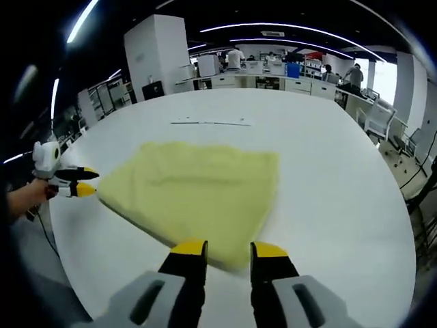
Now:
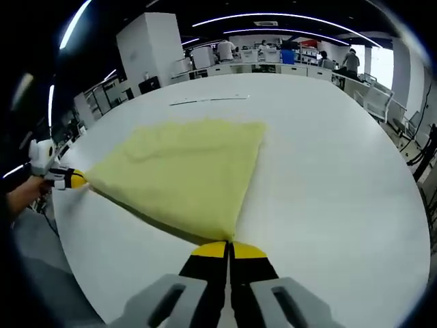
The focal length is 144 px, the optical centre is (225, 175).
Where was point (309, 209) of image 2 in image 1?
[306, 266]
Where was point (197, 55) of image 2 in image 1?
[203, 62]
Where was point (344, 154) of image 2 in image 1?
[346, 203]
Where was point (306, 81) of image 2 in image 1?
[313, 102]
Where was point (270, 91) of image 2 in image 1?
[277, 116]
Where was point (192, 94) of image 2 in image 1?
[196, 111]
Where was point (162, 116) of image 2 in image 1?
[165, 136]
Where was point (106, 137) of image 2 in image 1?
[105, 149]
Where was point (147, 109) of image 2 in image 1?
[148, 122]
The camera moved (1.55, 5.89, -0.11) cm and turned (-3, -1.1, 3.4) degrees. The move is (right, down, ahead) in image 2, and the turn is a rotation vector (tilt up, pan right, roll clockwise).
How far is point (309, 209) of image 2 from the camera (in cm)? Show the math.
In image 1: (306, 266)
Lens distortion: too large to triangulate
Depth by eye ≈ 12.9 cm
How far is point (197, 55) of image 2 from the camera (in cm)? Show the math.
In image 1: (203, 62)
Lens distortion: too large to triangulate
Depth by eye ≈ 170.0 cm
